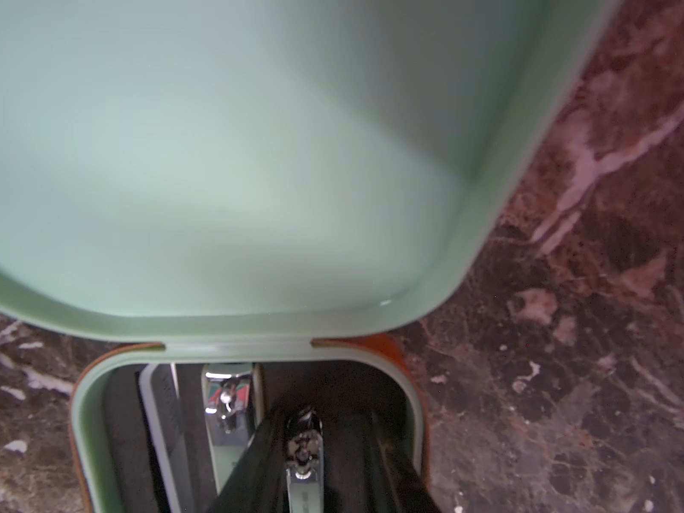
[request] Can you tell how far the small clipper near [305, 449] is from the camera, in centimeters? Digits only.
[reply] 9.5
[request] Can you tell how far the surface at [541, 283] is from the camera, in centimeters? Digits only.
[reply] 10.1
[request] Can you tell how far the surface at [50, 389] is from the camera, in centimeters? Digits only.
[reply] 9.6
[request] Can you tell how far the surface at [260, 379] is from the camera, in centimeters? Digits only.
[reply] 9.2
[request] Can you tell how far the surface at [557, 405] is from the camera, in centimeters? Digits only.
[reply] 11.2
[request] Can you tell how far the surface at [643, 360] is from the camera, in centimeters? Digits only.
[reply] 11.0
